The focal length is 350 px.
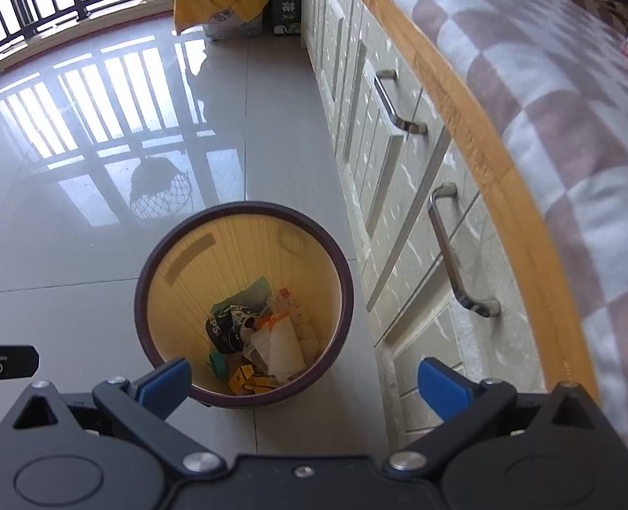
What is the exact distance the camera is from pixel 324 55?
725mm

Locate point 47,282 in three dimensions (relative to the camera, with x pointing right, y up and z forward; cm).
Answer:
(-60.9, -5.4, 63.4)

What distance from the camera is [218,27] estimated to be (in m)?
1.078

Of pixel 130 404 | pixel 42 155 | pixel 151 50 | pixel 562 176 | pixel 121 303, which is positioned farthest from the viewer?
pixel 151 50

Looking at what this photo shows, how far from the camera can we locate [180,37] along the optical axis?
121.6 cm

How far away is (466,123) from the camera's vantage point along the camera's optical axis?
0.164 metres

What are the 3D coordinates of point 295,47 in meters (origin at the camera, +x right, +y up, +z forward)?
(-0.066, 0.760, 1.124)

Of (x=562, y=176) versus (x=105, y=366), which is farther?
(x=105, y=366)

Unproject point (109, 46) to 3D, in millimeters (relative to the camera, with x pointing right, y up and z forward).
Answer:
(-953, 1005, 1236)

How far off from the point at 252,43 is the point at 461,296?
1.304m

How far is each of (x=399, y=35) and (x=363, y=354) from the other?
1.598ft

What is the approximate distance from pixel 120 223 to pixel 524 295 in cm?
79.9

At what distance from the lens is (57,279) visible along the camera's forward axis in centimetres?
63.8

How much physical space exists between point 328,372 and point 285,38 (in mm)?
1208

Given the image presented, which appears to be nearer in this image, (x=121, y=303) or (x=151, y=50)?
(x=121, y=303)

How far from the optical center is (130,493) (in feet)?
0.133

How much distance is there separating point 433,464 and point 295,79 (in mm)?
1121

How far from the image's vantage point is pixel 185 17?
38.49 inches

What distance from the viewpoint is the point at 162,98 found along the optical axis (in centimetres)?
96.8

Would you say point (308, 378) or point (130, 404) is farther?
point (308, 378)

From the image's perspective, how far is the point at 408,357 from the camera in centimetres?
37.1

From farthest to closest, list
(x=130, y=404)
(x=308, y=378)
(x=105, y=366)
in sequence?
(x=105, y=366), (x=308, y=378), (x=130, y=404)

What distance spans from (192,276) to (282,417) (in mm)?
272
